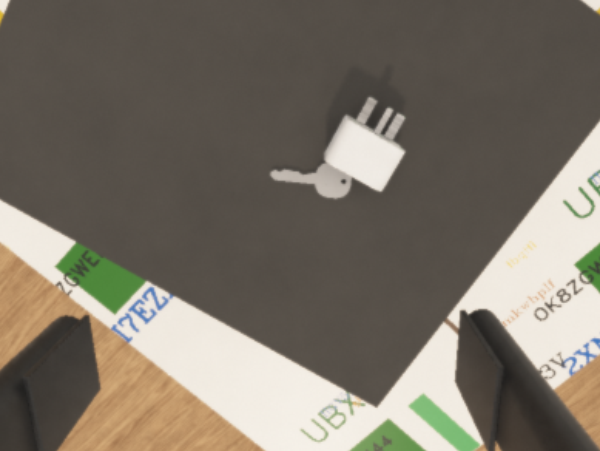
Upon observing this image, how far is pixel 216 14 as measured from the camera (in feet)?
1.164

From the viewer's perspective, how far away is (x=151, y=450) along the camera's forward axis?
60.95 inches

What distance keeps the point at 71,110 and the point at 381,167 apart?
220 mm

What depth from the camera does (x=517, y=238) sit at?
1.261 ft

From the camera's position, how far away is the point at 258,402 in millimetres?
436

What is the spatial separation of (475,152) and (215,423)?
4.455ft

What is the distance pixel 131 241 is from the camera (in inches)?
15.83

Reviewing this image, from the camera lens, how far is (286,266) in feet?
1.313

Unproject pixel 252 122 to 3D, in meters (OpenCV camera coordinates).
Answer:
(-0.033, -0.072, 0.372)

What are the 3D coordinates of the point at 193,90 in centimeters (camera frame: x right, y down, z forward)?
(-7.3, -9.3, 36.9)

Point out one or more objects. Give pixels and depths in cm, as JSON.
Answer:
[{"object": "key", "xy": [321, 179], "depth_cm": 37.7}, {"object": "plug", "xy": [366, 147], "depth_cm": 33.1}]

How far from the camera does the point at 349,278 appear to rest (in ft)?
1.312

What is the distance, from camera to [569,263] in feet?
1.270
